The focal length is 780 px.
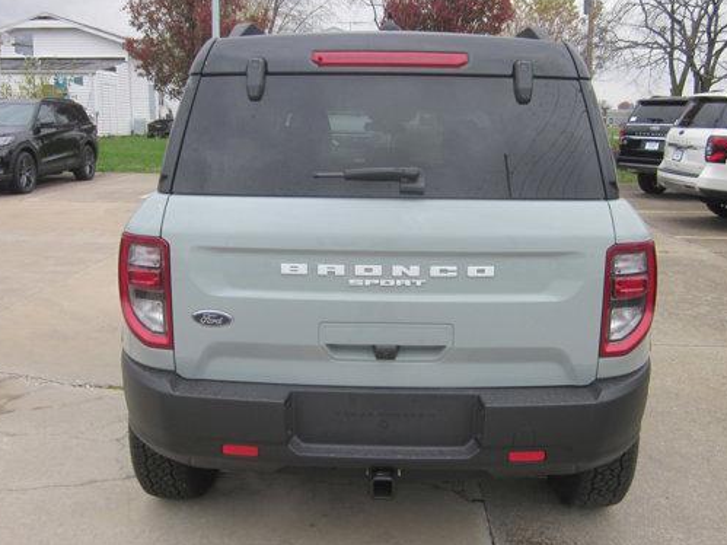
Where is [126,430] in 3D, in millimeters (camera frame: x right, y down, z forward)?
(-1245, 829, 4130)

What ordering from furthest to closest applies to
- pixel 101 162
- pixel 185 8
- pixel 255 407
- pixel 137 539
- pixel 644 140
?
pixel 185 8
pixel 101 162
pixel 644 140
pixel 137 539
pixel 255 407

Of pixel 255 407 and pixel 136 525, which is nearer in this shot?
pixel 255 407

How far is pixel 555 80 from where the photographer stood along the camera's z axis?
8.95ft

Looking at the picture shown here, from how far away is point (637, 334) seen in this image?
105 inches

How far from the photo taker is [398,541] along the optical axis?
3.14 m

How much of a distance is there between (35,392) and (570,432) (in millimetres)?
3351

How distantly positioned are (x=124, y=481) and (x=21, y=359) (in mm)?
2056

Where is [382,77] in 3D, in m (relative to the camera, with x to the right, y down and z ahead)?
(0.07, -0.67, 2.71)

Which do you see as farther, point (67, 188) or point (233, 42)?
point (67, 188)

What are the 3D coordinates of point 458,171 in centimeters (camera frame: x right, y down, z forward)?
(32, -34, 262)

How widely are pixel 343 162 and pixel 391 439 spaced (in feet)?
3.06

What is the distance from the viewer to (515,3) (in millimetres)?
40591

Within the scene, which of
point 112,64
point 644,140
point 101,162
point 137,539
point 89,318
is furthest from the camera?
point 112,64

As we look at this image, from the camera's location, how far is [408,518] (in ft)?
10.9

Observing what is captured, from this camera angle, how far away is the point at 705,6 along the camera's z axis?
2522 cm

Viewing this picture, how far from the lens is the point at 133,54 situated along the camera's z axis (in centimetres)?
3042

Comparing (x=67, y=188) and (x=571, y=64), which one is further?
(x=67, y=188)

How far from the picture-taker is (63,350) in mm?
5458

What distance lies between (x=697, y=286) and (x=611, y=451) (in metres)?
5.55

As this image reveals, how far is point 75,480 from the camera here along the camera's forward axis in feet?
11.8

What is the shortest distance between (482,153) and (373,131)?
38cm

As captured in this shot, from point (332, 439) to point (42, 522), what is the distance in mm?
1452
